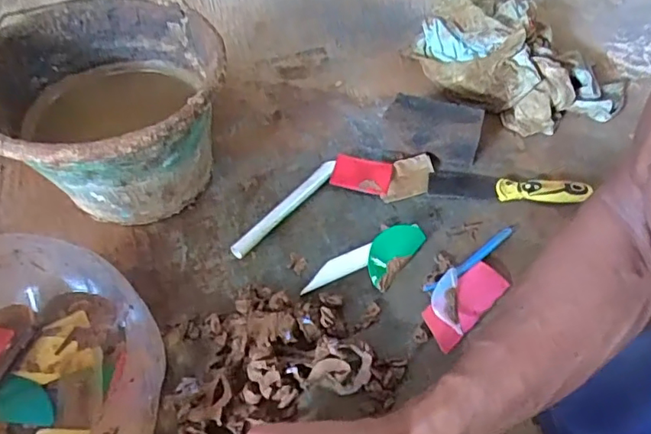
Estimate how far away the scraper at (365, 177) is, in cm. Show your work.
Edges: (333, 170), (391, 180)
Actual size: about 7.5 cm
Size in pixels = sqrt((391 - 333)^2 + (180 - 170)^2) = 59 px
Focal length: about 540 px
Depth = focal length * actual size / size in pixels = 540 * 7.5 / 59 = 68.6 cm
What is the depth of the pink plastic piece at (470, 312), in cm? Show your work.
Edges: (500, 273), (434, 339)
Actual size: about 9.9 cm
Size in pixels = sqrt((500 - 434)^2 + (339 - 273)^2) = 93 px
Depth = focal length * actual size / size in pixels = 540 * 9.9 / 93 = 57.5 cm
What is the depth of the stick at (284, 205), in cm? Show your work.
Edges: (233, 255), (336, 162)
Actual size: about 16.3 cm
Size in pixels = sqrt((336 - 233)^2 + (255 - 162)^2) = 139 px
Depth = focal length * actual size / size in pixels = 540 * 16.3 / 139 = 63.3 cm
